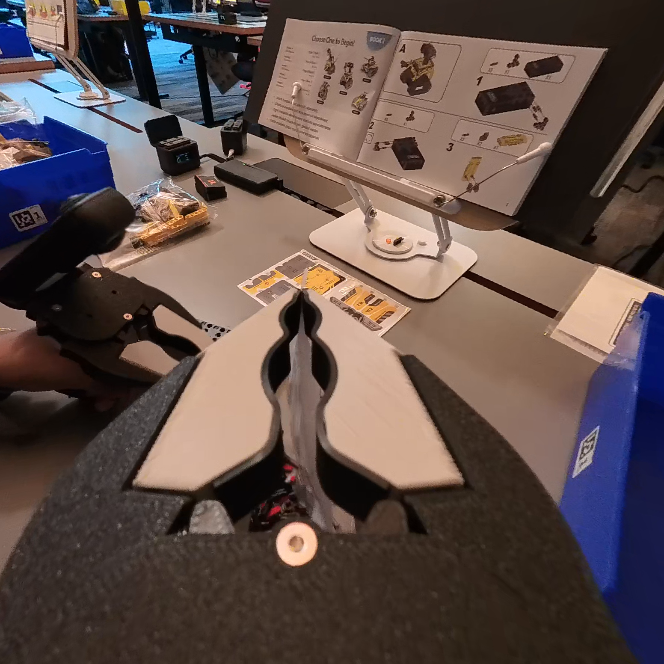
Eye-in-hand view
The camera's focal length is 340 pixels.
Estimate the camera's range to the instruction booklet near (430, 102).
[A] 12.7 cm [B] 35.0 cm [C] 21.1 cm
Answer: B
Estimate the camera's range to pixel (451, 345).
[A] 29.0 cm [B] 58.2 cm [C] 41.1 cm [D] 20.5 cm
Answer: C
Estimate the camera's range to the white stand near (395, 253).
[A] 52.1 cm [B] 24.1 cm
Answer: A
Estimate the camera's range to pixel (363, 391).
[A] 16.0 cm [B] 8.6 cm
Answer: B
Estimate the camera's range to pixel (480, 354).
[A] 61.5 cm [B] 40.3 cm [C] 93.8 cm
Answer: B
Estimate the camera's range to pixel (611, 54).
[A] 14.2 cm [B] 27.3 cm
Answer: B
